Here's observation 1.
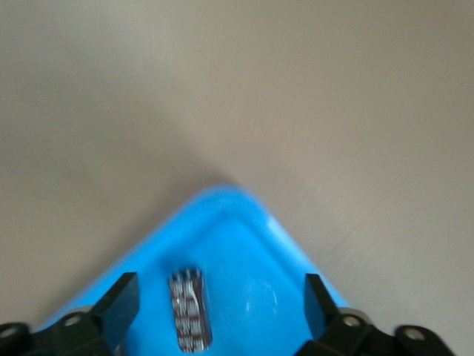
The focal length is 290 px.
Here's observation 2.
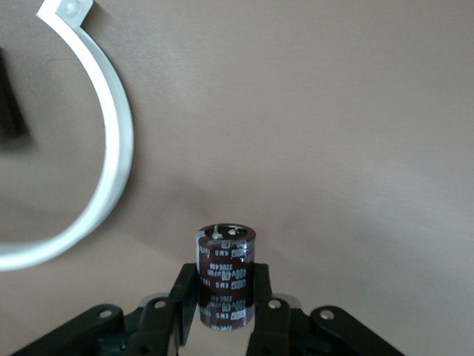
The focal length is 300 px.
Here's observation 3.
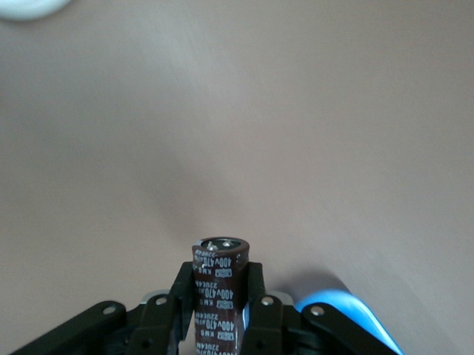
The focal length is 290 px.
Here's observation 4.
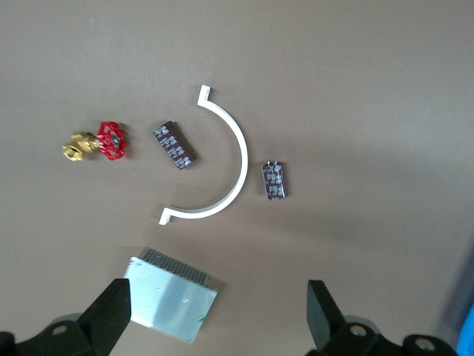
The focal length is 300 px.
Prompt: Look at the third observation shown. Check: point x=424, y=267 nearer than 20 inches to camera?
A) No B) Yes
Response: B

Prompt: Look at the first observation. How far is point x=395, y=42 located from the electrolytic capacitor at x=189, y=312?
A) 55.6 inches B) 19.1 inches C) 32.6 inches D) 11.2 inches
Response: D

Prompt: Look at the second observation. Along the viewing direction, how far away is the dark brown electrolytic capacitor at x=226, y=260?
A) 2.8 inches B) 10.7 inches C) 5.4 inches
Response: C

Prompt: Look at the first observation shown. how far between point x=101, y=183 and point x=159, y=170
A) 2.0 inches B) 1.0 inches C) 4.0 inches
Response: A

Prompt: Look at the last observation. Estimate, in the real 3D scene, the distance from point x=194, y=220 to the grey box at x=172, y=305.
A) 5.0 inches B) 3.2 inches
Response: A

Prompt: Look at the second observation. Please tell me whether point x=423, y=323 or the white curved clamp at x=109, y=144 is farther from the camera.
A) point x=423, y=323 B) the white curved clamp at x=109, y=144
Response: A

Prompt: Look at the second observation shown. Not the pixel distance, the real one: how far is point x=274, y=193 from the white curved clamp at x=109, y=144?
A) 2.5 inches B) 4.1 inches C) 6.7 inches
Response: B

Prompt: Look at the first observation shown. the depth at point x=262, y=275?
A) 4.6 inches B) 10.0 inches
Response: B

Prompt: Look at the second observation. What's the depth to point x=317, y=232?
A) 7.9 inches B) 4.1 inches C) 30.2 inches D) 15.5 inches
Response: A

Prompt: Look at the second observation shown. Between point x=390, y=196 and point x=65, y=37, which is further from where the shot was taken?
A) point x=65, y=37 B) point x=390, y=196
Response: B

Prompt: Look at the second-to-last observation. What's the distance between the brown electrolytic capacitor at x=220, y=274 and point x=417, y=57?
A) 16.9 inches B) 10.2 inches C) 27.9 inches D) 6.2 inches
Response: B

